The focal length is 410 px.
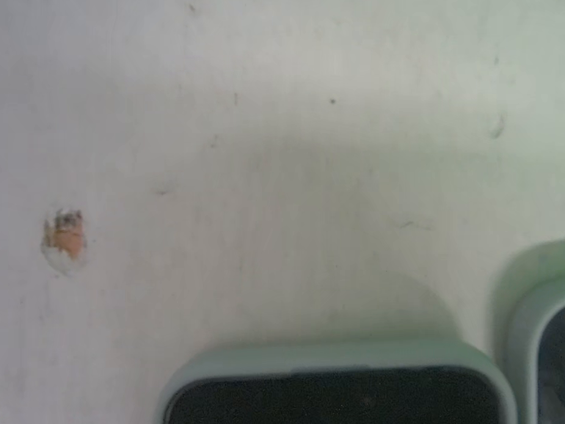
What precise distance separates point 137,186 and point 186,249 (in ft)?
0.054

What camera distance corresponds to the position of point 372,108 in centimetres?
8.9

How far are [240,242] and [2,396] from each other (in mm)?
63

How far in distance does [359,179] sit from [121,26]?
58 mm

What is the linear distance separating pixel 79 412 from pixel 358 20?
10.2 centimetres

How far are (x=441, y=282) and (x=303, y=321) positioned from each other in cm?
3.3

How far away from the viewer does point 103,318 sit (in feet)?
0.301

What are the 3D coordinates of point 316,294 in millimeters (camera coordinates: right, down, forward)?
(8, 18, 93)

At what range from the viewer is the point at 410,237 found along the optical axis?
0.305ft

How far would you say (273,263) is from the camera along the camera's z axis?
9.2cm

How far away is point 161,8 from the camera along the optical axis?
0.086 meters

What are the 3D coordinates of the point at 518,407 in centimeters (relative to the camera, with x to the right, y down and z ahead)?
(5.6, 4.3, 9.3)

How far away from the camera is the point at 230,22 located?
8.6cm

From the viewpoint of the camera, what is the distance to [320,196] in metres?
0.091

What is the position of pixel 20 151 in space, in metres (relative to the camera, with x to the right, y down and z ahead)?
(-0.054, -0.012, 0.087)

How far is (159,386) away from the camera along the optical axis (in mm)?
94

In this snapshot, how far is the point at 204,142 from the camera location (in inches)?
3.49
